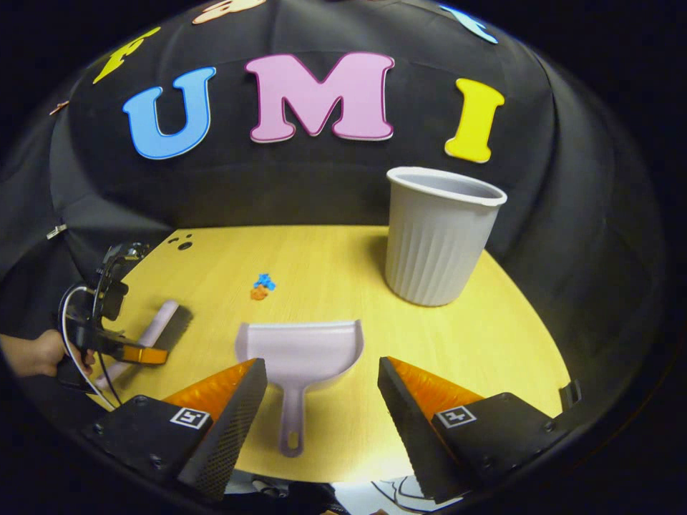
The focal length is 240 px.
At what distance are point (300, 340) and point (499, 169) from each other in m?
0.772

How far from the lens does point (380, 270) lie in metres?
0.541

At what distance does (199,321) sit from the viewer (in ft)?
1.198

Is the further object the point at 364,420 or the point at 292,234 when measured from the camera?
the point at 292,234

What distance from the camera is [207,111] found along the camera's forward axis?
0.399m

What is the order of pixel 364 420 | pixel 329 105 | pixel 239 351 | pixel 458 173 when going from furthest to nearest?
pixel 458 173 > pixel 329 105 > pixel 239 351 > pixel 364 420

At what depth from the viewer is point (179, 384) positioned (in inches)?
9.66

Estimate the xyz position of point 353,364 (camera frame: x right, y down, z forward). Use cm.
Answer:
(1.7, 17.3, 29.4)

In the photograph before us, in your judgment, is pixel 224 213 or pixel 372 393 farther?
pixel 224 213

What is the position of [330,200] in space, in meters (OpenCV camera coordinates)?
(-0.035, -0.191, 0.658)

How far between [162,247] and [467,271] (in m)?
0.860

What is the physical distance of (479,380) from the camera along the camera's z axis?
26.1cm

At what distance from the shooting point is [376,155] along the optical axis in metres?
0.551

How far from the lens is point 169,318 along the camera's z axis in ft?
0.977

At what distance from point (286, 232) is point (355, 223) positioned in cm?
22.1

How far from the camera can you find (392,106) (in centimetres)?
44.6

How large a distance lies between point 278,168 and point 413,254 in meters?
0.445

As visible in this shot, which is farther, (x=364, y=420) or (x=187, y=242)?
(x=187, y=242)

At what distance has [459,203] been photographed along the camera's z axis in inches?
10.80

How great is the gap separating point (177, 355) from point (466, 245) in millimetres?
533

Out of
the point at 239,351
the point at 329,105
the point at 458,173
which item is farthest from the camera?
the point at 458,173

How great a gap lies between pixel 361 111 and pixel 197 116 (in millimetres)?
429

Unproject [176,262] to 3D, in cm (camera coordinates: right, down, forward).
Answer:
(-47.0, 1.2, 52.3)
